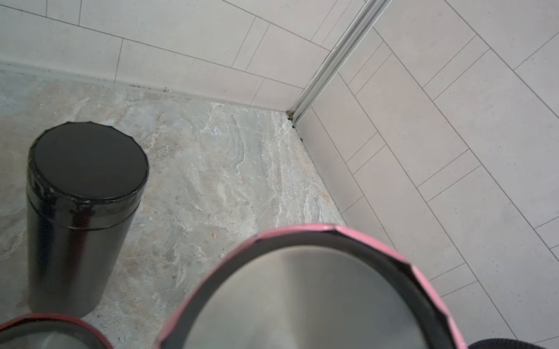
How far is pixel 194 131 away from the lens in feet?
1.87

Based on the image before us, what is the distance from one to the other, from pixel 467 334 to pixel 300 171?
1.570ft

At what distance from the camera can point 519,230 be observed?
46.1cm

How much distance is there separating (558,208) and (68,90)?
2.672 ft

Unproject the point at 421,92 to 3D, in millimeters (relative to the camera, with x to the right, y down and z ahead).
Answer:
(310, -167, 579)

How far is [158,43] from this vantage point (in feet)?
1.76

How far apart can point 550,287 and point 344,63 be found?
0.61 meters

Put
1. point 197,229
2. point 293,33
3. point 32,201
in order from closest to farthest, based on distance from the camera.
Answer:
point 32,201, point 197,229, point 293,33

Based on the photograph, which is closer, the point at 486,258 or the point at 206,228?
the point at 206,228

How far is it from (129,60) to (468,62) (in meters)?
0.64

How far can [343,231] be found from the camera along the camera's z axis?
0.08 metres

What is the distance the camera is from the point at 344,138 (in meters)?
0.73

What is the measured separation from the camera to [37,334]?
0.450 ft

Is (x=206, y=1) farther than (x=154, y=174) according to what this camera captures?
Yes

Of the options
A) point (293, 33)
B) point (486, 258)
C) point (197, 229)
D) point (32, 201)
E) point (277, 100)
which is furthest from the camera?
point (277, 100)

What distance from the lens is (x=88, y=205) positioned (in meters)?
0.18

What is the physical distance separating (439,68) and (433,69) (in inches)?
0.44

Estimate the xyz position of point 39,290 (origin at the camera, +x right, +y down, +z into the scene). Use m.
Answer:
(-0.204, 0.093, 0.264)

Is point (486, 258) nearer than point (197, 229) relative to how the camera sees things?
No

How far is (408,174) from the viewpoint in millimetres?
609

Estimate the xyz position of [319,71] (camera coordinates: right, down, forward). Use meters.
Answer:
(0.112, -0.262, 0.754)

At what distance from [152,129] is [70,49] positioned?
0.16 meters

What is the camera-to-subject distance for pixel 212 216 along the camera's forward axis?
0.48m
